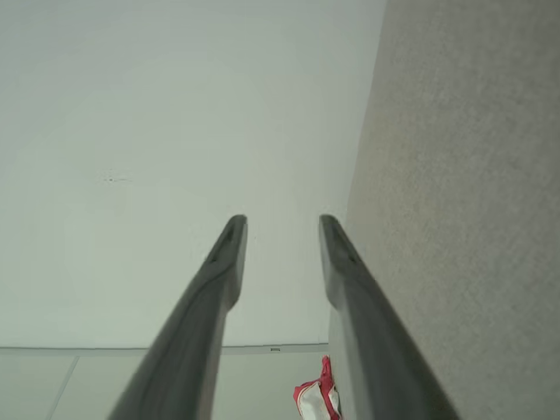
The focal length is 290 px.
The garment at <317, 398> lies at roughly 593 mm from the camera.
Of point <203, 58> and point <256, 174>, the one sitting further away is point <256, 174>.
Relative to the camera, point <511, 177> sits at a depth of 144 mm.
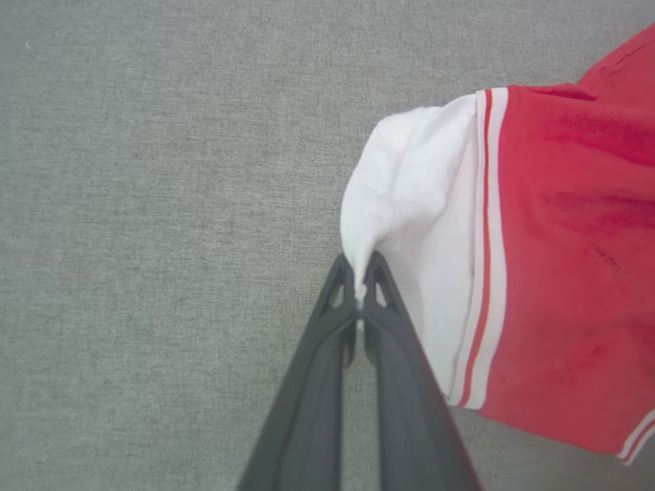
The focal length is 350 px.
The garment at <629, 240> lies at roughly 168 mm from the camera.
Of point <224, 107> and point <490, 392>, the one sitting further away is point <224, 107>.
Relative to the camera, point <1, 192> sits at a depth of 184 mm.
